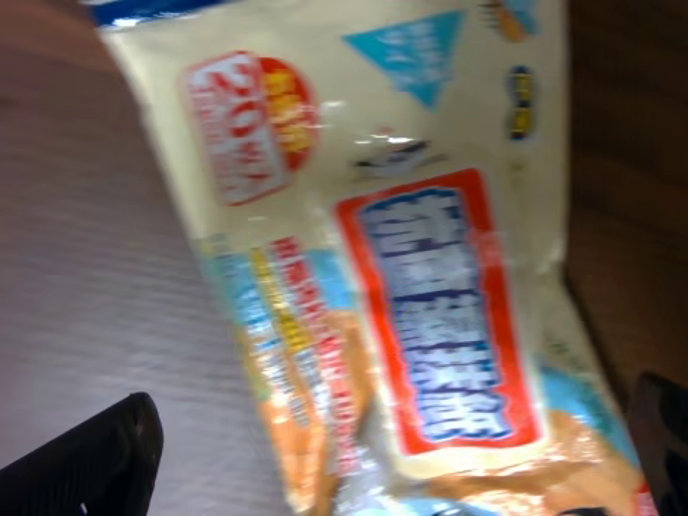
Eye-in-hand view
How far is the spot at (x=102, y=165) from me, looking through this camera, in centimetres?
Along the camera's viewing axis, the spot at (x=102, y=165) is 15.0 cm out.

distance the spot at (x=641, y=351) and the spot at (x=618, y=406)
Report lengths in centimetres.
Measured in 3D, the distance from the spot at (x=641, y=351) to the spot at (x=618, y=406) is 2.4 cm.

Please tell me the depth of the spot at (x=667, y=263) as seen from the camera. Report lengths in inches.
Along the camera's viewing axis, the spot at (x=667, y=263) is 6.9 in out.

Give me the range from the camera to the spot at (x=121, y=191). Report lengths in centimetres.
The distance from the camera to the spot at (x=121, y=191) is 15.2 cm.

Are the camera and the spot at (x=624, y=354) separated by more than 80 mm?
yes

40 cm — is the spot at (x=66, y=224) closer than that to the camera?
yes

